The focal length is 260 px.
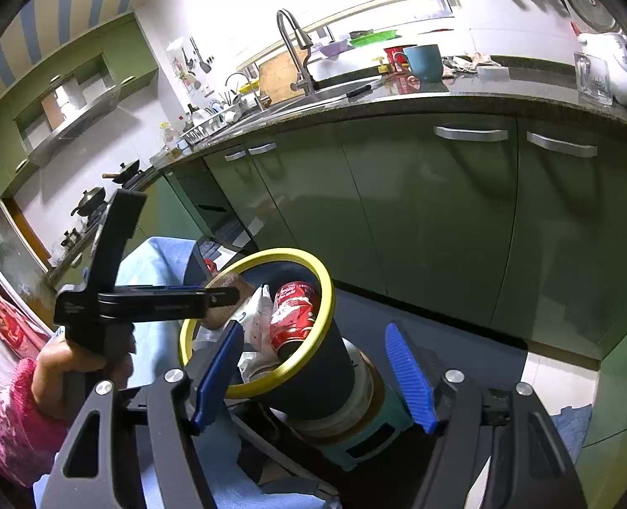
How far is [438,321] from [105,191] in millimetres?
2413

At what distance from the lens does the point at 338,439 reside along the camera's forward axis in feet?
1.445

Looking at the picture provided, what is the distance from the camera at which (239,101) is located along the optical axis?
141.9 cm

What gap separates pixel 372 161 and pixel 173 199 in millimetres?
1752

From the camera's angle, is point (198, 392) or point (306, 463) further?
point (306, 463)

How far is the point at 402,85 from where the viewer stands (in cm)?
50.2

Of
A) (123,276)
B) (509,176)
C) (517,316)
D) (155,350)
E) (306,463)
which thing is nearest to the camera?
(155,350)

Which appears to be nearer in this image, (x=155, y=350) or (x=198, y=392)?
(x=198, y=392)

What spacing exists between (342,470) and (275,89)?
1.683 meters

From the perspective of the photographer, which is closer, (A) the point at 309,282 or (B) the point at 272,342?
(B) the point at 272,342

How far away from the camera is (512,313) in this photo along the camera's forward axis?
581mm

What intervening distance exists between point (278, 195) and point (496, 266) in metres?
0.758

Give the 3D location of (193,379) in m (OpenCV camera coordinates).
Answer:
(-0.040, 0.042, 0.073)

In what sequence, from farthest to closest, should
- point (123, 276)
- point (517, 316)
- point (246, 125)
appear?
1. point (246, 125)
2. point (517, 316)
3. point (123, 276)

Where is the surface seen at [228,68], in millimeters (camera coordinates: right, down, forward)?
(-557, -1227, 1309)

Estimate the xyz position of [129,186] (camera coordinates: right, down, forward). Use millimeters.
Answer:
(-1502, -565, 1663)

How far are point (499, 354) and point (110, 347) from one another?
3.331ft

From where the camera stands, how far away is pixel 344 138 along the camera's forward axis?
0.570m

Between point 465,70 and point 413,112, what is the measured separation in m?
0.337

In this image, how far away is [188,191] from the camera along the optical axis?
5.097 ft

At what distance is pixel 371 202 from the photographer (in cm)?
67.1

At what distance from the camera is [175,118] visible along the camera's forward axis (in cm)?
188.5

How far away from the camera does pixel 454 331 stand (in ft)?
2.739
